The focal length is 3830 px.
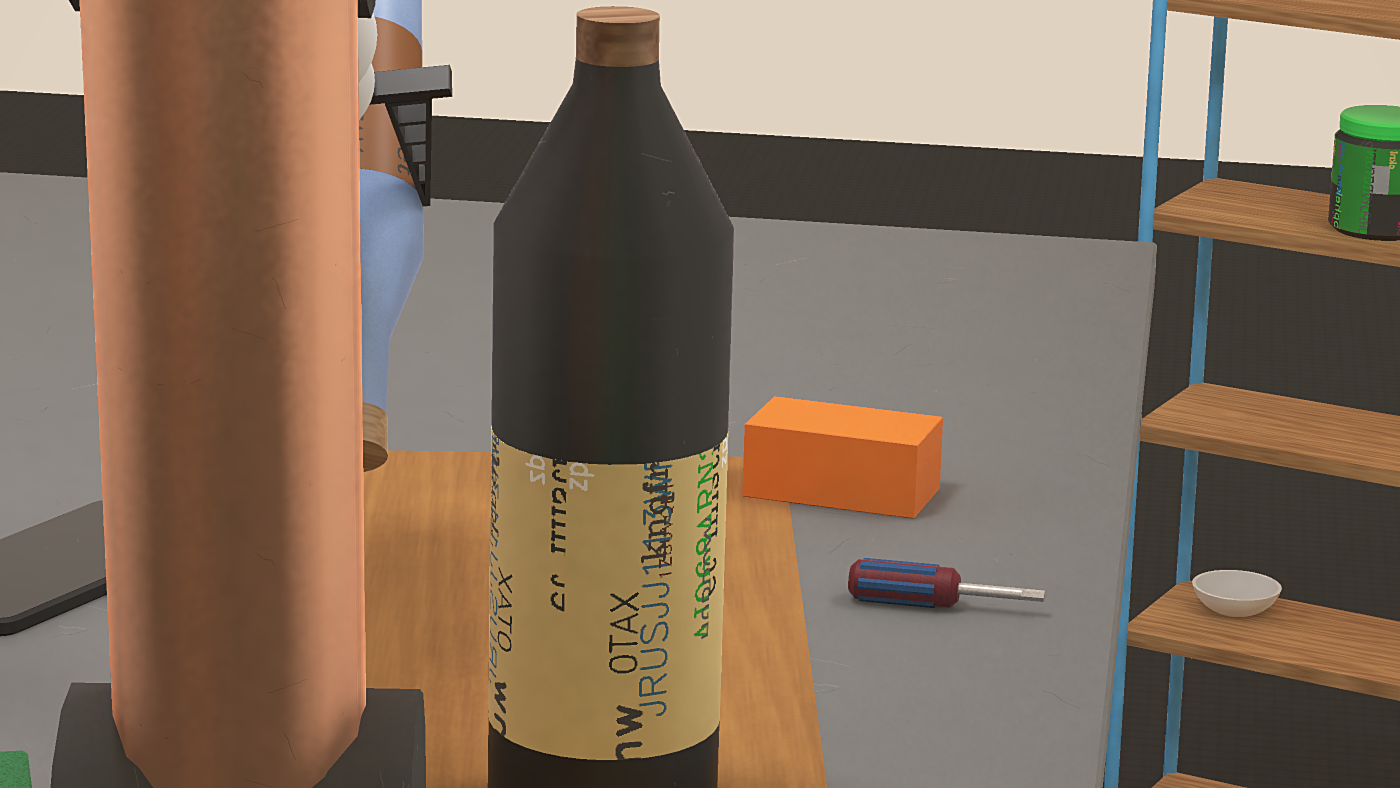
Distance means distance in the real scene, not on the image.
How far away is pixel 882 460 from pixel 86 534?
0.372 m

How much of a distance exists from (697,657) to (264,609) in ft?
1.143

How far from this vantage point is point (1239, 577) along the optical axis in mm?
3510

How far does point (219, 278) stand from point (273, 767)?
0.158m

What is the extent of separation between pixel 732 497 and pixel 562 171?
48.3 cm

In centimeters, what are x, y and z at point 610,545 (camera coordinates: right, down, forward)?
(-3.3, 5.5, 139.0)

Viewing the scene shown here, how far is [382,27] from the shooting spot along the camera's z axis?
1.591 m

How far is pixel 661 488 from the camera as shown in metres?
1.389

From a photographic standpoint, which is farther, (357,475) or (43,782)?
(43,782)

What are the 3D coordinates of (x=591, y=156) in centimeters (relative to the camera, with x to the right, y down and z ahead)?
(-3.9, -8.5, 136.6)

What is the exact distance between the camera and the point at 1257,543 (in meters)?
4.284

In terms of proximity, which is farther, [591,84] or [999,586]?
[999,586]

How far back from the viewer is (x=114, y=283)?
3.494ft

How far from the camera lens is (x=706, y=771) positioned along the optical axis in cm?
144.3

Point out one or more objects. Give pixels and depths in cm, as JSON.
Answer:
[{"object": "block", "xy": [842, 457], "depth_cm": 181.0}]

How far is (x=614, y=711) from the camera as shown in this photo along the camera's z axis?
1410 millimetres

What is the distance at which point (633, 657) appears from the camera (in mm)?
1405

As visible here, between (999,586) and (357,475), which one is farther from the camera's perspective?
(999,586)
